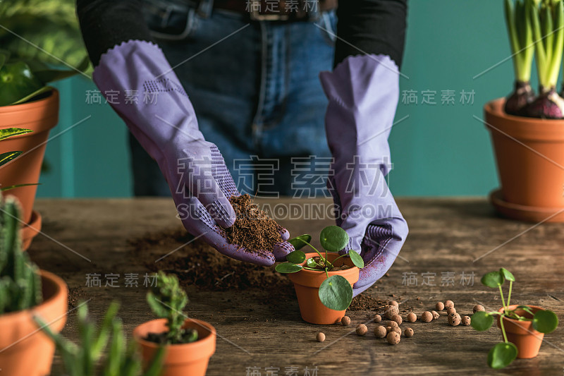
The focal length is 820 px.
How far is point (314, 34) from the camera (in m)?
1.28
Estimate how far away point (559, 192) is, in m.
1.21
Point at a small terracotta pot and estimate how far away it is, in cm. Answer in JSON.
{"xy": [312, 289], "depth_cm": 86.3}
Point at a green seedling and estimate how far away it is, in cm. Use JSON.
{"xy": [487, 319], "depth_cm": 81.4}
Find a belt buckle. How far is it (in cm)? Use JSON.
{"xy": [266, 16], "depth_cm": 123.8}
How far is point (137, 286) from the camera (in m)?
0.97
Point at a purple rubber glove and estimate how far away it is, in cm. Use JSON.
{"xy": [364, 161], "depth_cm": 98.7}
